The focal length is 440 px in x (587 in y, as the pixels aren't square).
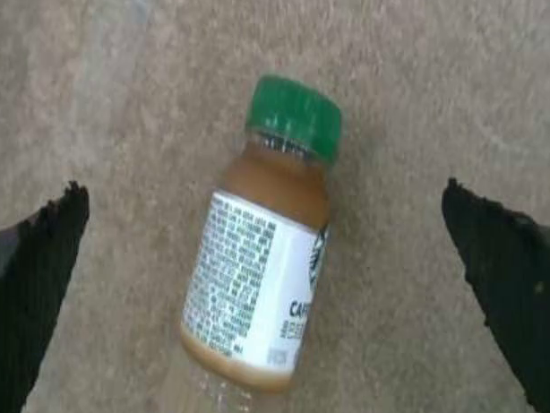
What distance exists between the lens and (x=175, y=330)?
229 mm

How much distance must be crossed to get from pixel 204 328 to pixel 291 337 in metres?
0.033

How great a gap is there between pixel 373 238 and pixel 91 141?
6.89 inches

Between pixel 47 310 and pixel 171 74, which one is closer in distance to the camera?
pixel 47 310

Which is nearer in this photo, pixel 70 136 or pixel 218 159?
pixel 218 159

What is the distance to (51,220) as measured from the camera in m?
0.098

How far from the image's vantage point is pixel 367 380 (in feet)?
0.629

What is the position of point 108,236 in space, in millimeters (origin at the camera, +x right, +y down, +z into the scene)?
(-100, 13, 250)

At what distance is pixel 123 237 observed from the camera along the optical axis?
0.807 ft

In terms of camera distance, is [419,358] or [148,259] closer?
[419,358]

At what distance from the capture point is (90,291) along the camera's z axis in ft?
0.827

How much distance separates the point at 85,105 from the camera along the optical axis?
0.265m

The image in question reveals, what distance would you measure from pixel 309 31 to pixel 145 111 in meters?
0.101

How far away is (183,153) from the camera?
0.773 feet

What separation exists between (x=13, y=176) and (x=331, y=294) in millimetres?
228

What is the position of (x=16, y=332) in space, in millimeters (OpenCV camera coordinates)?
(-52, 19, 81)

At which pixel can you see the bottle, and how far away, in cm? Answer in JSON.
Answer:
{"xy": [263, 256], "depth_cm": 15.8}

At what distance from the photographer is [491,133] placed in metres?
0.182
